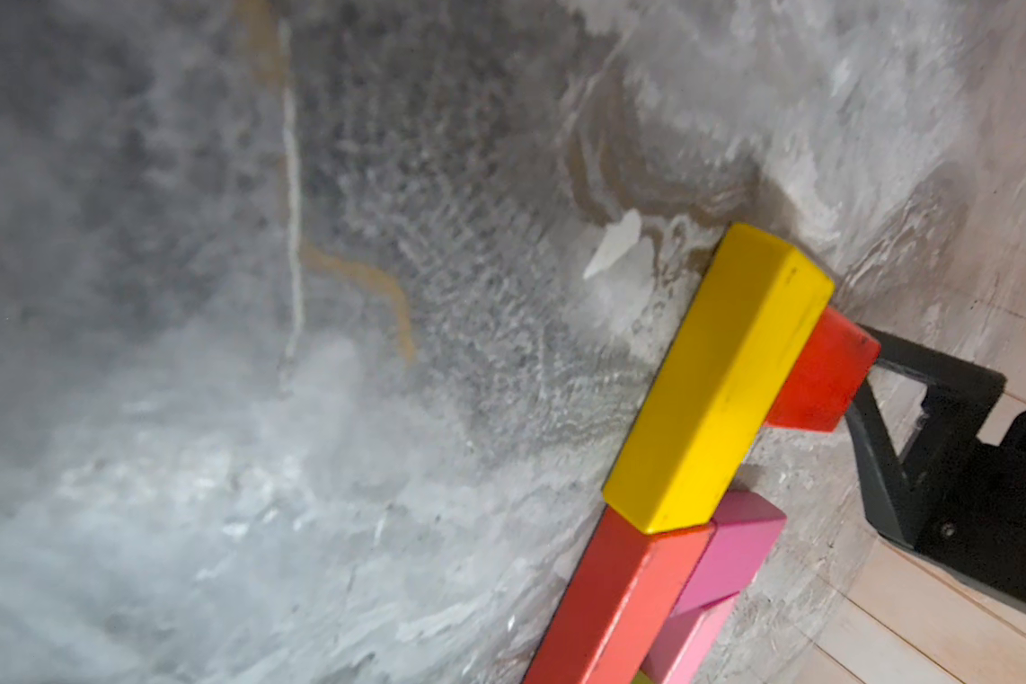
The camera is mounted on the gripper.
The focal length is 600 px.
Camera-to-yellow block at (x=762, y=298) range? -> 11cm
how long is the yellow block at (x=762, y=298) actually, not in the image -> 6cm
